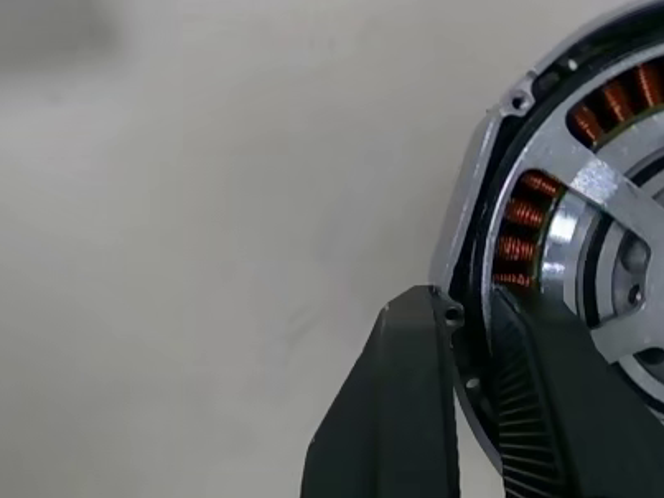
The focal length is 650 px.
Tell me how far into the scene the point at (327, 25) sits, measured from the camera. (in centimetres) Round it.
15

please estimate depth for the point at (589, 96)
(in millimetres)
92

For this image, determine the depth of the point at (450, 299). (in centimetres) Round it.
9

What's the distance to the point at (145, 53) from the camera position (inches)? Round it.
6

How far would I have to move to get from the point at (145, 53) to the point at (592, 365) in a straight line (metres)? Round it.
0.12

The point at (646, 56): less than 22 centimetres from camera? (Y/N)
Y

